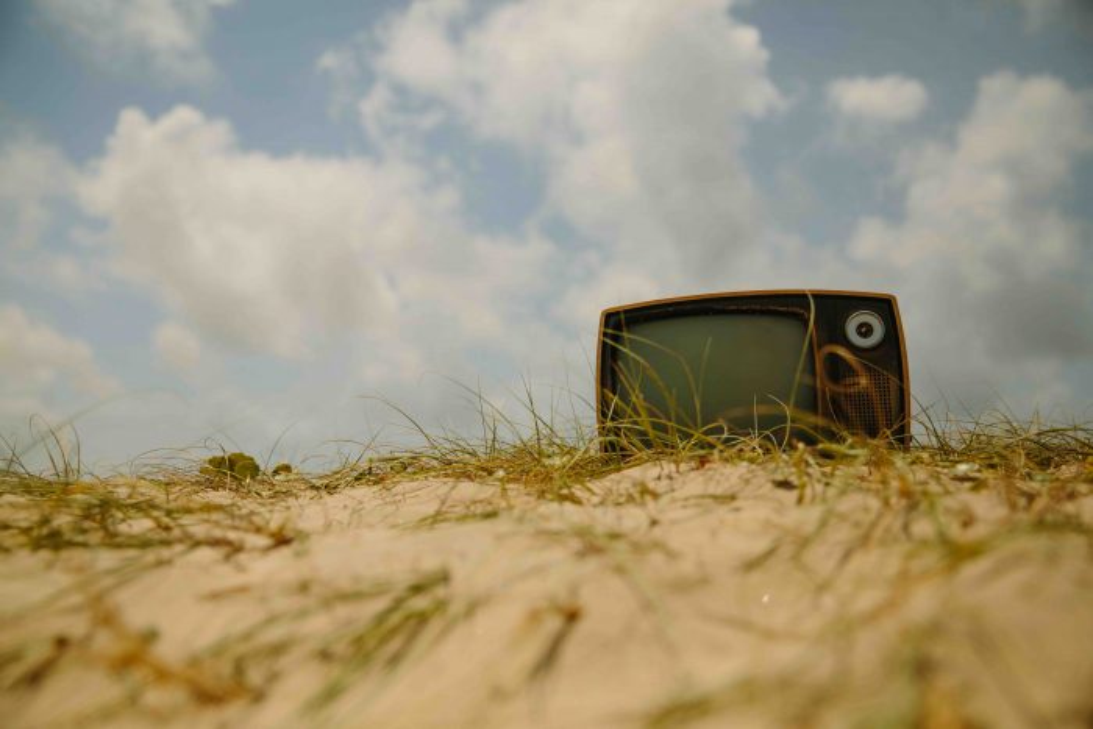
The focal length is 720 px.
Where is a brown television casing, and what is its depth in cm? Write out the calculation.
Location: (834, 355)
Endpoints: (600, 320), (906, 370)
Size in the image = √((906 − 600)² + (370 − 320)²) = 310 px
Real size ≈ 65.1 cm
Depth = focal length × real size ÷ size in the image = 720 × 65.1 ÷ 310 = 151.2 cm
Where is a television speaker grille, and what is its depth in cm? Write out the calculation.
Location: (865, 400)
Endpoints: (840, 359), (884, 433)
Size in the image = √((884 − 840)² + (433 − 359)²) = 86 px
Real size ≈ 17.7 cm
Depth = focal length × real size ÷ size in the image = 720 × 17.7 ÷ 86 = 148.2 cm
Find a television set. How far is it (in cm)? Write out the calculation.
Location: (753, 367)
Endpoints: (597, 373), (906, 364)
Size in the image = √((906 − 597)² + (373 − 364)²) = 309 px
Real size ≈ 66.5 cm
Depth = focal length × real size ÷ size in the image = 720 × 66.5 ÷ 309 = 155.0 cm
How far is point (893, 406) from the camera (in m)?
1.483
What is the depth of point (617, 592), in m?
0.612
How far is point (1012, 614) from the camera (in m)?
0.533
